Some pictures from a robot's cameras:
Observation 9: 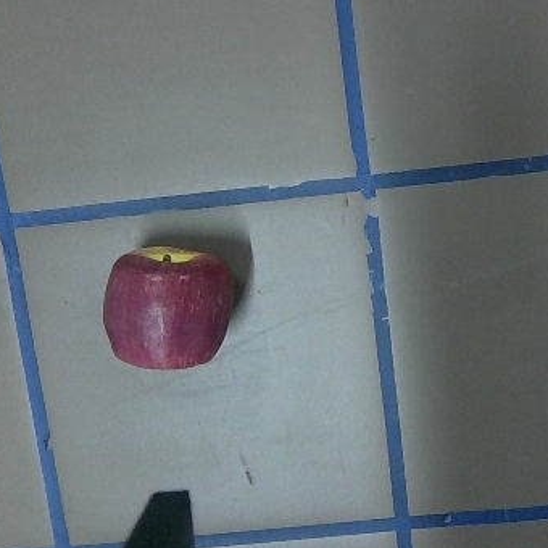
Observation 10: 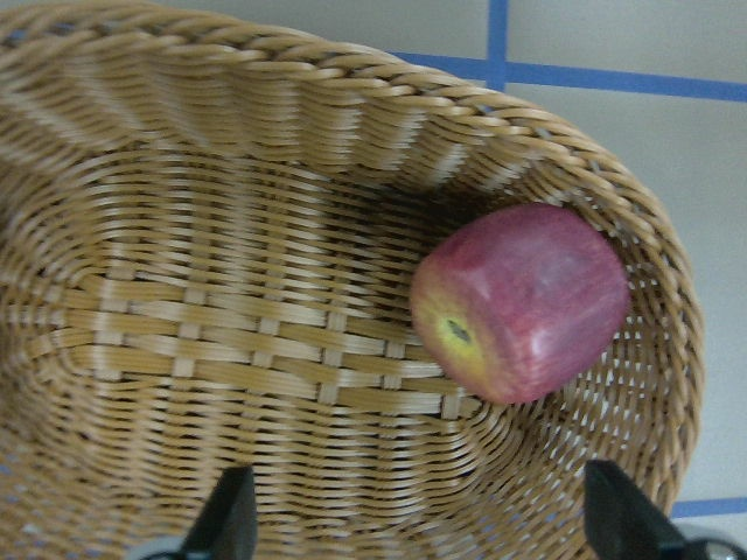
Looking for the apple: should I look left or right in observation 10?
right

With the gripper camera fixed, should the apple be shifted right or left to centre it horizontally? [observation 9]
right

